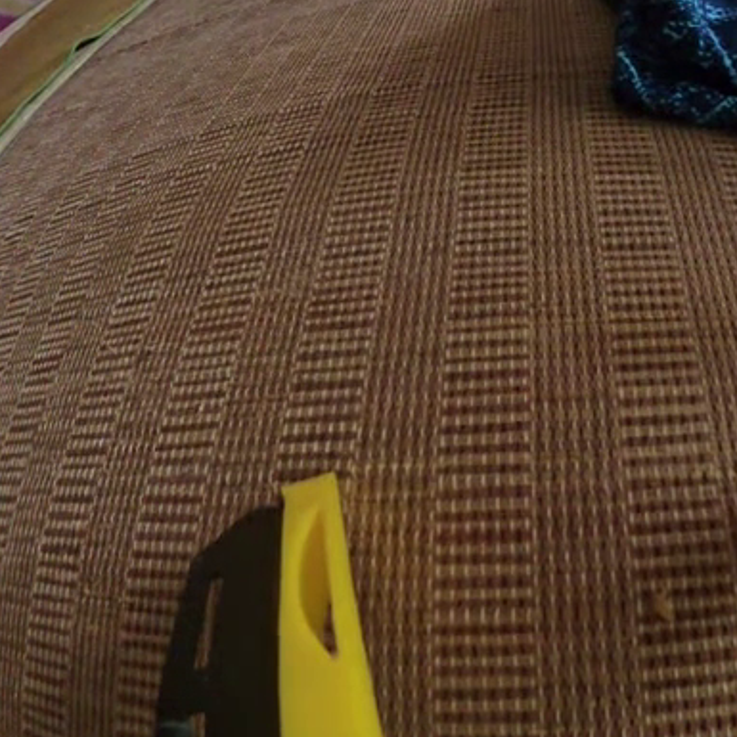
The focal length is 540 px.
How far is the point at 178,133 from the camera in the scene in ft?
1.557

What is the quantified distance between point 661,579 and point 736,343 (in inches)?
4.41

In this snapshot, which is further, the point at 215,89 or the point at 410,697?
the point at 215,89

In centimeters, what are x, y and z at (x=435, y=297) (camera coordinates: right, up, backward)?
(3.1, 3.4, -26.1)

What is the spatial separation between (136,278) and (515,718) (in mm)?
335

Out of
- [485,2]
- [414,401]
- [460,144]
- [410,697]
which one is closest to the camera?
[410,697]

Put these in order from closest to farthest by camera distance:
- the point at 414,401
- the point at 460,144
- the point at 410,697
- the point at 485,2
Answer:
the point at 410,697
the point at 414,401
the point at 460,144
the point at 485,2

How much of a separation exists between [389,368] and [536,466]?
8.1 cm

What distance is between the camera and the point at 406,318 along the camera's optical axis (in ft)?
0.849

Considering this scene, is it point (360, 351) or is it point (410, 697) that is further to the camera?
point (360, 351)

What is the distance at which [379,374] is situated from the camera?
0.804 ft

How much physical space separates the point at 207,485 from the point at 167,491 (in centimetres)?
2.3

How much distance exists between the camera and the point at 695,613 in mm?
145

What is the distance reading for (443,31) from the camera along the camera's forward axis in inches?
17.42

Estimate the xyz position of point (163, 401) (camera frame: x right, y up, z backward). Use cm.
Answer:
(-10.7, -1.3, -28.4)

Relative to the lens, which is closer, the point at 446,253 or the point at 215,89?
the point at 446,253

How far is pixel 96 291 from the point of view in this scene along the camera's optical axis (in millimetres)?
370

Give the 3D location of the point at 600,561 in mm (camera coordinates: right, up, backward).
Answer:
(78, -66, -168)

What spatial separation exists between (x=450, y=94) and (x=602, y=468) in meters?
0.297

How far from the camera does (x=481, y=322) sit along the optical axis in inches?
9.56

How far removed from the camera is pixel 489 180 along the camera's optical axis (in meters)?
0.299

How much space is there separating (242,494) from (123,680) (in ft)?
0.316

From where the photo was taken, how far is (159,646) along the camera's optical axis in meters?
0.209
